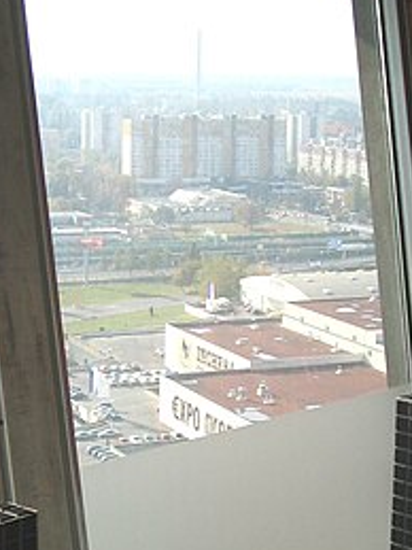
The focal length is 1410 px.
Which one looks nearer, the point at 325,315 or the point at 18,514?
the point at 18,514

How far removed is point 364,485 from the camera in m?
3.78

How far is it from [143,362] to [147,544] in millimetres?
411

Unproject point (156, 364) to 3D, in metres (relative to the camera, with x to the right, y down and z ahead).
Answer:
(-0.11, 0.20, 3.18)

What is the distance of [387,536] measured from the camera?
387 centimetres

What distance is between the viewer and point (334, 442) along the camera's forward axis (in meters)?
3.68

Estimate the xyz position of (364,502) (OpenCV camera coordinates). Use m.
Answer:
(0.43, 0.61, 3.78)

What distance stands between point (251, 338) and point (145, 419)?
44 centimetres

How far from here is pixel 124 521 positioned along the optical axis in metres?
3.08

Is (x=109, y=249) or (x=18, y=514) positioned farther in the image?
(x=109, y=249)

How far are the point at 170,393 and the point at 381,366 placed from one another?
88cm

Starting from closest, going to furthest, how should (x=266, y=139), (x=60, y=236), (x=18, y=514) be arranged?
1. (x=18, y=514)
2. (x=60, y=236)
3. (x=266, y=139)

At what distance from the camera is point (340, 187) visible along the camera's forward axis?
3.77 m

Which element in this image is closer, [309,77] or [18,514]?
[18,514]

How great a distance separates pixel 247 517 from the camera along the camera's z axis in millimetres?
3415

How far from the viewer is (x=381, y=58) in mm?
3896

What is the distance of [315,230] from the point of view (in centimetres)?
368

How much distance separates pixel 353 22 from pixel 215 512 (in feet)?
4.52

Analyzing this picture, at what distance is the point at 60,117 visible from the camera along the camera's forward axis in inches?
117

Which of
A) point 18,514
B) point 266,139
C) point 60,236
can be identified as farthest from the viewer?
point 266,139

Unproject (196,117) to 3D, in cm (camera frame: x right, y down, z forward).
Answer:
(-2, -36, 330)

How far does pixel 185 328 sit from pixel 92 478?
465 mm
